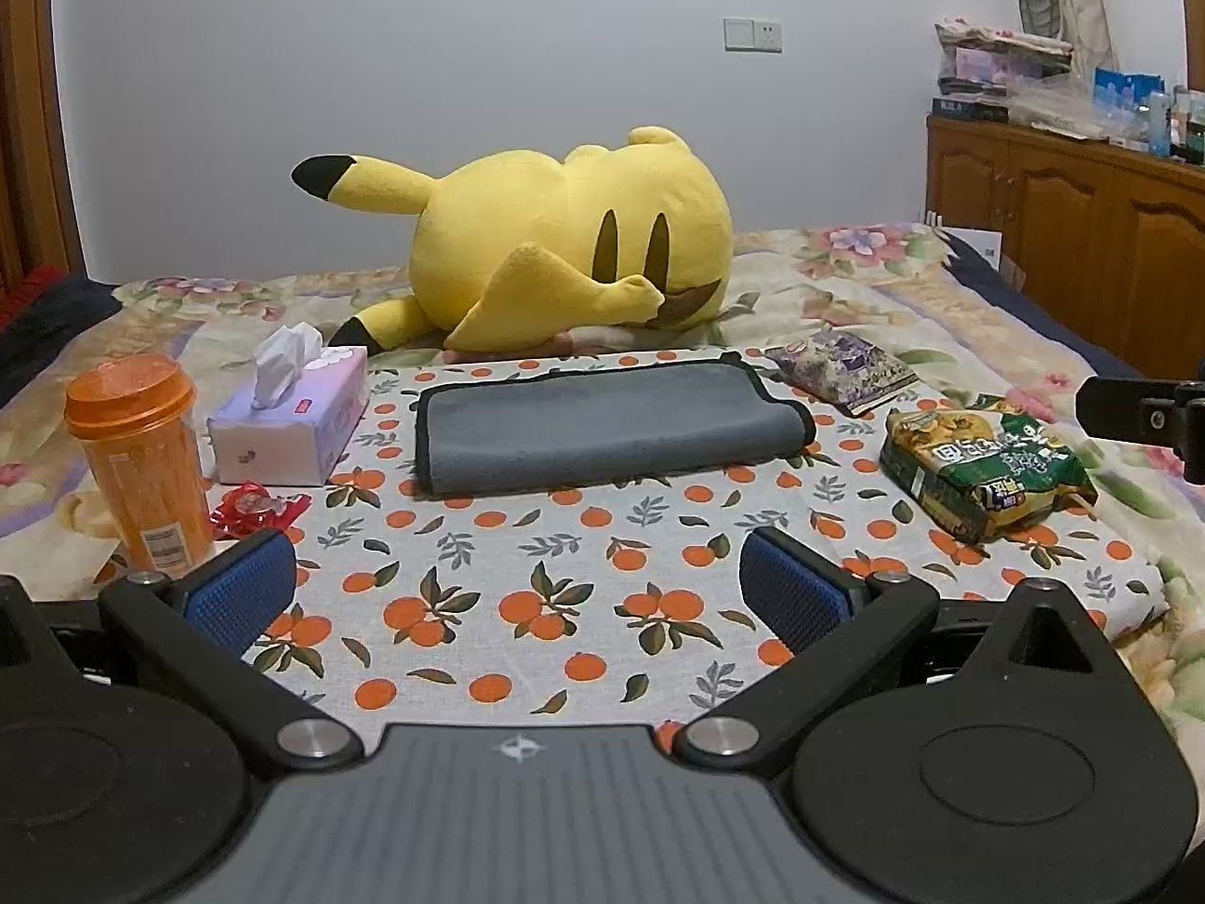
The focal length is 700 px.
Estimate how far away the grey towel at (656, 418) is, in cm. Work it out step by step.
Actual span ≈ 29.4 cm
Opposite edges: (416, 444), (799, 403)
Apparent span = √((799 − 416)² + (444 − 403)²) = 385 px
Distance from the camera = focal length × actual span / apparent span = 700 × 29.4 / 385 = 53.5 cm
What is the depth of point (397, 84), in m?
1.65
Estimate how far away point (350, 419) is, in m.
0.56
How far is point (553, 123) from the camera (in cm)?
171.3
